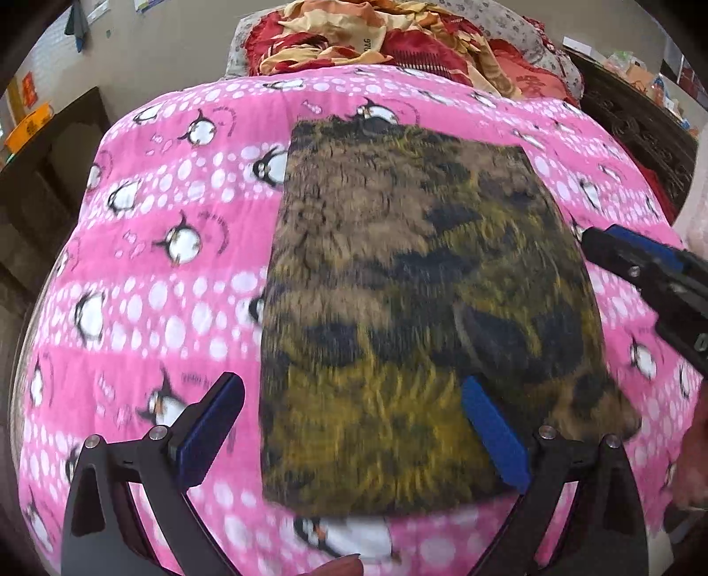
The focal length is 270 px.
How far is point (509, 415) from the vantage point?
0.074 metres

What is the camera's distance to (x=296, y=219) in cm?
15.3

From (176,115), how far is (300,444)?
1.118 feet

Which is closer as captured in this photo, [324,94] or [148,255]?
[148,255]

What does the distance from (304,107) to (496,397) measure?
11.13 inches

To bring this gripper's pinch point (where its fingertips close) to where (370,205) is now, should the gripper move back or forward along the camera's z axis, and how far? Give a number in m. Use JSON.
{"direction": "forward", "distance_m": 0.031}

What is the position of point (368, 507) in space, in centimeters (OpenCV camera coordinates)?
(0.6, 8.8, 8.8)

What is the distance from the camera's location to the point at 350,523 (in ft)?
0.328

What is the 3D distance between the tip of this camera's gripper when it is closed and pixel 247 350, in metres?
0.065

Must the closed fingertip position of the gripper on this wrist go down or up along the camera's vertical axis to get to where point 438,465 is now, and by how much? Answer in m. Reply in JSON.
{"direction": "down", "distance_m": 0.035}

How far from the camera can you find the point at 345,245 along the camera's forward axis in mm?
148

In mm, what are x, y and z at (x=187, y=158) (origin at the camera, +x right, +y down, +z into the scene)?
(-165, -136, 206)

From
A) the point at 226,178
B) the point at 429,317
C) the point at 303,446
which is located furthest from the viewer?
the point at 226,178

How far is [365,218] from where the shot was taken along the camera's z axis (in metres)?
0.157

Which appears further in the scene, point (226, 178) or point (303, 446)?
point (226, 178)

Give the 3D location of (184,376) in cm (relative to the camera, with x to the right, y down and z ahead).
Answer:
(-10.3, 4.8, 13.6)

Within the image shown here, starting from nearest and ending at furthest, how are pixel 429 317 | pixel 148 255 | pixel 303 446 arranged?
1. pixel 303 446
2. pixel 429 317
3. pixel 148 255

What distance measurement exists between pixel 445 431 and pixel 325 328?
0.070 meters

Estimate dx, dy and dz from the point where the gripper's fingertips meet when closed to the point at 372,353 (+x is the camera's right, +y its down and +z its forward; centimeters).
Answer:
(0.8, -1.0, -1.4)

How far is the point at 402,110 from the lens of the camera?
9.06 inches

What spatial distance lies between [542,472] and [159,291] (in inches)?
9.01

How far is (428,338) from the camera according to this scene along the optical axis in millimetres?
120

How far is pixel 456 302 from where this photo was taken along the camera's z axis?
129 millimetres

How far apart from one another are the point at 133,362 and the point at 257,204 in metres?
0.153

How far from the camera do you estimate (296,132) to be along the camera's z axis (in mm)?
203

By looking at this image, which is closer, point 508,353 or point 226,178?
point 508,353

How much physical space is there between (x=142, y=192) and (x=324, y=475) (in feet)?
0.946
